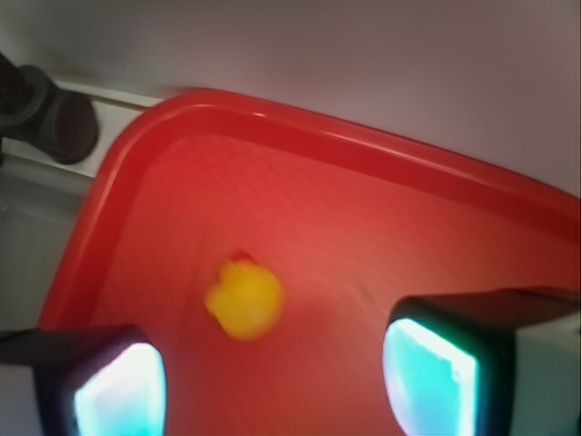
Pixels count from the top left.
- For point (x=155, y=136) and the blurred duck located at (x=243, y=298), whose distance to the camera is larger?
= point (x=155, y=136)
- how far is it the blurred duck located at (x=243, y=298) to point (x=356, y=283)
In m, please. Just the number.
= 0.062
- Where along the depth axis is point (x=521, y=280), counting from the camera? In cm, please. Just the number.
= 15.6
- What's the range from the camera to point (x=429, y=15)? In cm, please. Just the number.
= 10.0
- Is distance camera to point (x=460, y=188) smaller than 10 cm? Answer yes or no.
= No
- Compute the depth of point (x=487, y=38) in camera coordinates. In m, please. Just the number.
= 0.100
